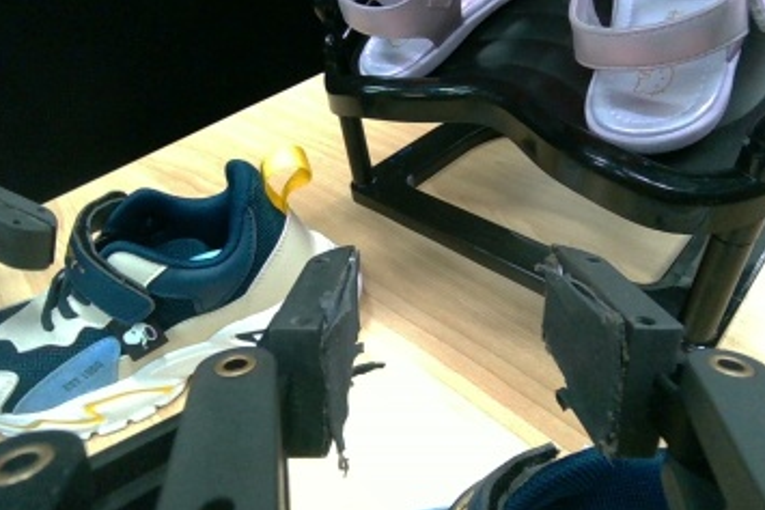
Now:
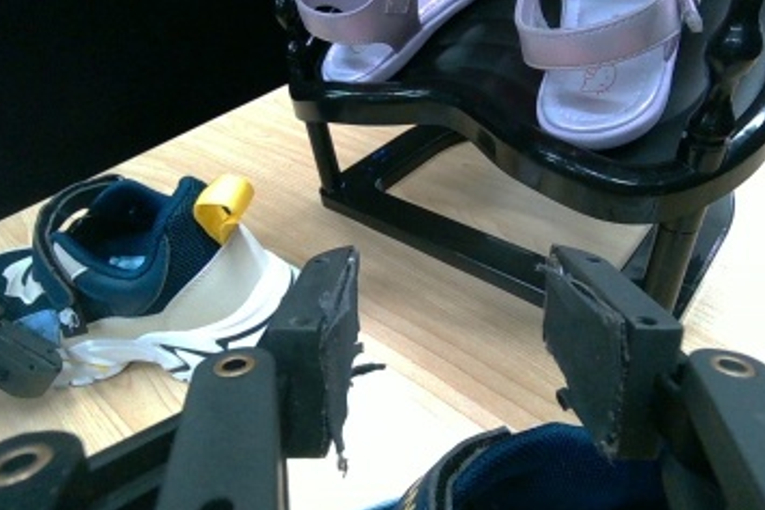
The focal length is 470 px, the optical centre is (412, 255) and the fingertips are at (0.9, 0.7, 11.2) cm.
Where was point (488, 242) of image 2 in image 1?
[520, 242]
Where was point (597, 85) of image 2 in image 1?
[652, 85]
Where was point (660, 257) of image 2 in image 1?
[710, 267]
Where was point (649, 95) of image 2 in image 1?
[709, 99]
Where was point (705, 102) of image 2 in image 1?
out of view
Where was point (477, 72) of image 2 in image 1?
[520, 69]
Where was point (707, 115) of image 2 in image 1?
out of view
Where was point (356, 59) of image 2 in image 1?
[395, 53]
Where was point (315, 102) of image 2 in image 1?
[352, 96]
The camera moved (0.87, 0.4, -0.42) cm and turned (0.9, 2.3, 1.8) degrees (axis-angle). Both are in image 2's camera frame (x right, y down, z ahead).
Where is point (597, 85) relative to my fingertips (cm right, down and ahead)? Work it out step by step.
Match in image 1: (652, 85)
Lens distortion: small
With the camera's turn undone = (652, 85) rotated by (-0.9, -2.3, -1.8) degrees = (622, 89)
Parallax in x = 622 - 597 = 25 px
Pixels from centre = 622 - 412 = 210 px
Depth = (focal length * move right - pixels from centre * move ahead) / parallax = (470 * 0.87 - 210 * (-0.42)) / 25 = (408.9 - (-88.2)) / 25 = 497.1 / 25 = 19.9 cm
Right of the camera = (x - centre x) * depth / focal length = (597 - 412) * 19.9 / 470 = 7.8 cm
Down from the camera = (y - centre y) * depth / focal length = (85 - 255) * 19.9 / 470 = -7.2 cm
Offset = (right, down, depth) - fingertips = (7.8, -7.2, 19.9) - (0.9, 0.7, 11.2) = (6.9, -7.9, 8.7) cm
Would closing now pinch that exact spot? no
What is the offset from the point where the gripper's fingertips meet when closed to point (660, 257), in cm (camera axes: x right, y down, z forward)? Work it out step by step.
Match in image 1: (710, 267)
Lens distortion: small
With the camera's turn undone = (710, 267) rotated by (-0.9, -2.3, -1.8) degrees = (685, 265)
Parallax in x = 685 - 660 = 25 px
Pixels from centre = 685 - 412 = 273 px
Depth = (focal length * move right - pixels from centre * move ahead) / parallax = (470 * 0.87 - 273 * (-0.42)) / 25 = (408.9 - (-114.66)) / 25 = 523.56 / 25 = 20.9 cm
Right of the camera = (x - centre x) * depth / focal length = (660 - 412) * 20.9 / 470 = 11.0 cm
Down from the camera = (y - centre y) * depth / focal length = (257 - 255) * 20.9 / 470 = 0.1 cm
Offset = (right, down, depth) - fingertips = (11.0, 0.1, 20.9) - (0.9, 0.7, 11.2) = (10.1, -0.6, 9.7) cm
Would closing now pinch that exact spot? no
